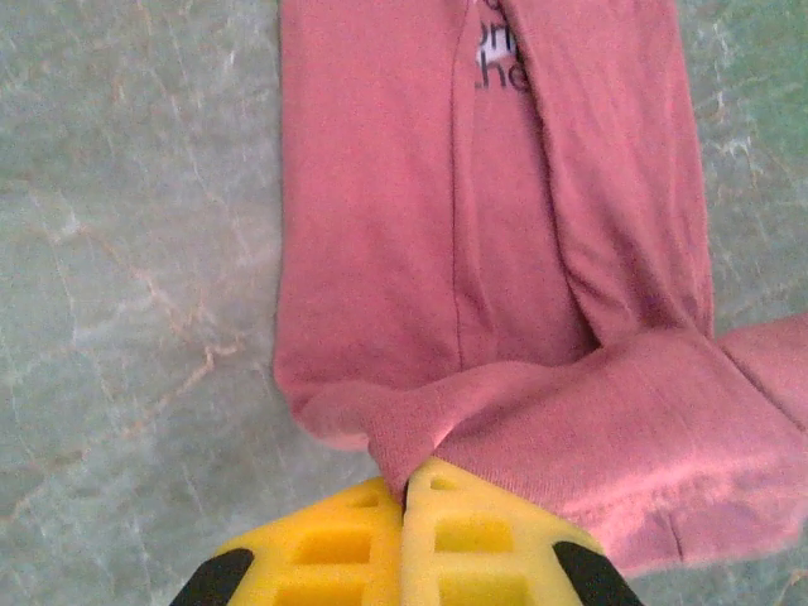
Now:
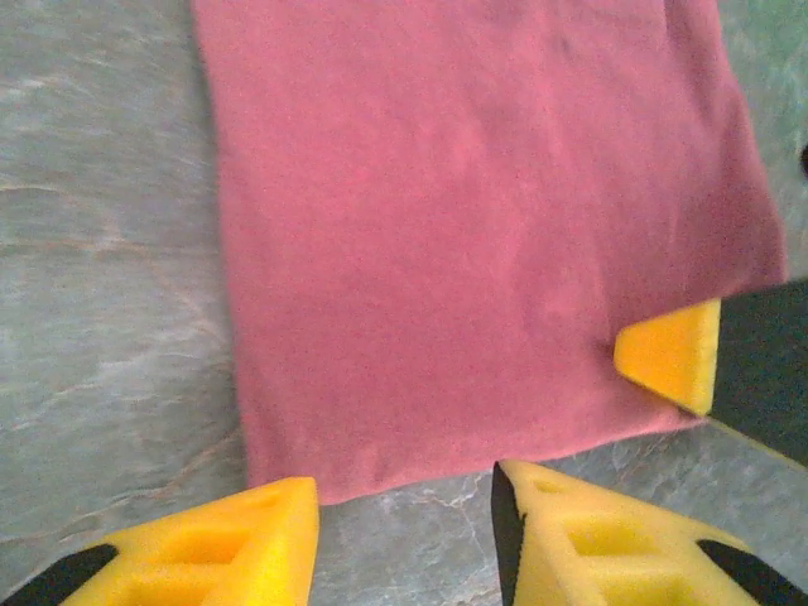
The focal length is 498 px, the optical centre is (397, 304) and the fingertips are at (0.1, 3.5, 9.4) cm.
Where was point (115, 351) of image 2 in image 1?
[83, 319]
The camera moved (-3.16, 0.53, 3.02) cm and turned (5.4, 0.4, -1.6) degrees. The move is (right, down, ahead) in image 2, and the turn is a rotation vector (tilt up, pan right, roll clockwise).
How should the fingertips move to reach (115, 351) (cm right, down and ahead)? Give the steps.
In image 1: (83, 319)
Lens distortion: small
Without the rotation = (83, 319) rotated by (-5.4, -0.4, 1.6) degrees = (75, 357)
Parallax in x = 75 − 115 = -40 px
Pixels from centre = 75 − 397 = -322 px
Depth = (focal length × move right − pixels from centre × move ahead) ÷ parallax = (498 × (-3.16) − (-322) × 3.02) ÷ (-40) = (-1573.68 − (-972.44)) ÷ (-40) = -601.24 ÷ (-40) = 15.0 cm
Right of the camera = (x − centre x) × depth ÷ focal length = (115 − 397) × 15.0 ÷ 498 = -8.5 cm
Down from the camera = (y − centre y) × depth ÷ focal length = (351 − 304) × 15.0 ÷ 498 = 1.4 cm
Offset = (right, down, depth) − fingertips = (-8.5, 1.4, 15.0) − (0.1, 3.5, 9.4) = (-8.6, -2.1, 5.6) cm
Would the fingertips close on that exact spot? no
